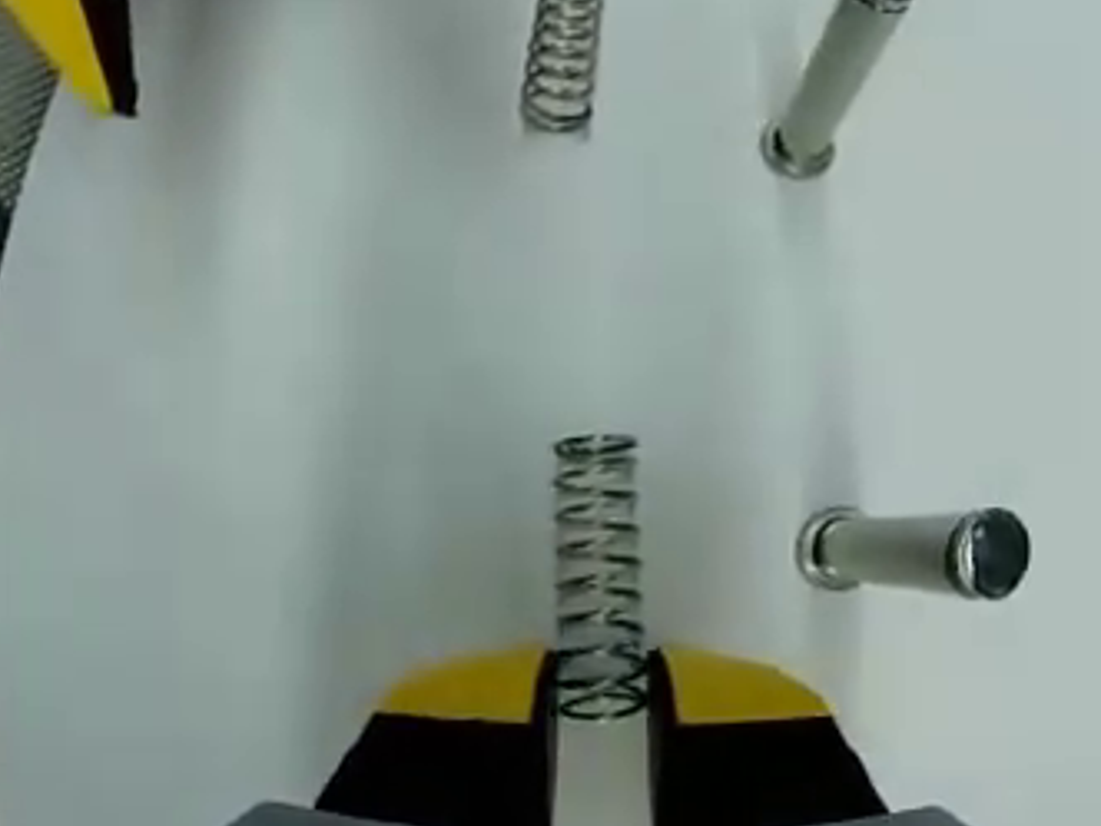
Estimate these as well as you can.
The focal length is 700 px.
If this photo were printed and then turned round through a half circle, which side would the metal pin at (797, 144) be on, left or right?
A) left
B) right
A
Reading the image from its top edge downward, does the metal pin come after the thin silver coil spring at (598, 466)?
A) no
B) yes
A
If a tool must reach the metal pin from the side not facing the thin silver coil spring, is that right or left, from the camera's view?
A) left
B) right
B
